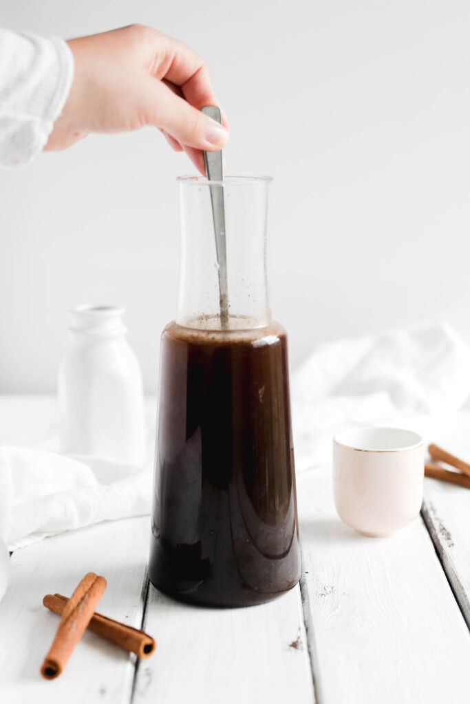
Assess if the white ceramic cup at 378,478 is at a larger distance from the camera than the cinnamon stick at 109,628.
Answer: Yes
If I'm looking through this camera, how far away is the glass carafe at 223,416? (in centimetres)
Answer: 69.5 centimetres from the camera.
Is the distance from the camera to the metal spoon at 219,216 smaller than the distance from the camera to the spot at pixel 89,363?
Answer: Yes
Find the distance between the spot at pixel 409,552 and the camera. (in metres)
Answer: Roughly 0.797 metres from the viewpoint.
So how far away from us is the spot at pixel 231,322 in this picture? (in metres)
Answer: I'd say 0.707 metres.
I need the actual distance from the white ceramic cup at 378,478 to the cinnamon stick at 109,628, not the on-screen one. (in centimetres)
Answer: Looks like 22.5 centimetres.
